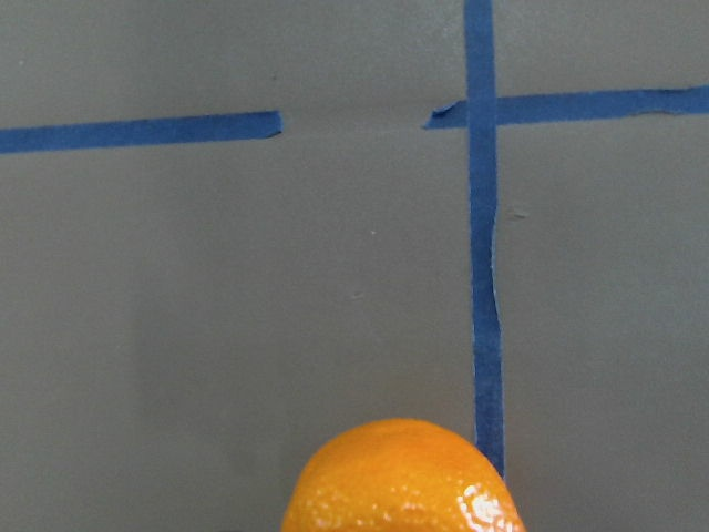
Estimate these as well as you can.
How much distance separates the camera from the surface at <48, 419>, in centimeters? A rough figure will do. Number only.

20

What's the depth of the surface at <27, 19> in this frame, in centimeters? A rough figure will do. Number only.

20

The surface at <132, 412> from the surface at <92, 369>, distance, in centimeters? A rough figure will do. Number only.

2

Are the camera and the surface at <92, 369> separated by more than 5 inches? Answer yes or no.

Yes

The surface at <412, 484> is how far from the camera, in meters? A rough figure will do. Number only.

0.14

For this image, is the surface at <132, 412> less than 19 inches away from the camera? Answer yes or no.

Yes

